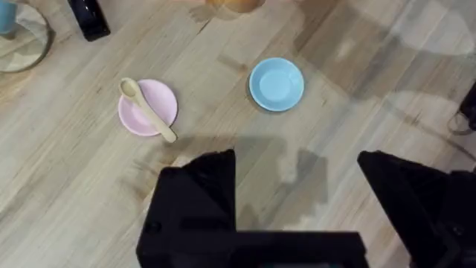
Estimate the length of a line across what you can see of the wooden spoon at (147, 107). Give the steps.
Real size ~ 11.0 cm
Opposite edges: (121, 80), (176, 137)
Size in the image = sqrt((176 - 121)**2 + (137 - 80)**2) = 79 px
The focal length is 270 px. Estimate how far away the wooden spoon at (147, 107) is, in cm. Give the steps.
Distance = focal length * real size / size in the image = 270 * 11.0 / 79 = 37.6 cm
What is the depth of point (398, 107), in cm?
41.0
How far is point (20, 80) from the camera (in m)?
0.376
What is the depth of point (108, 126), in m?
0.377
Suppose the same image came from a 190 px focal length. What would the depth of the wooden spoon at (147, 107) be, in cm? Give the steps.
Distance = focal length * real size / size in the image = 190 * 11.0 / 79 = 26.5 cm
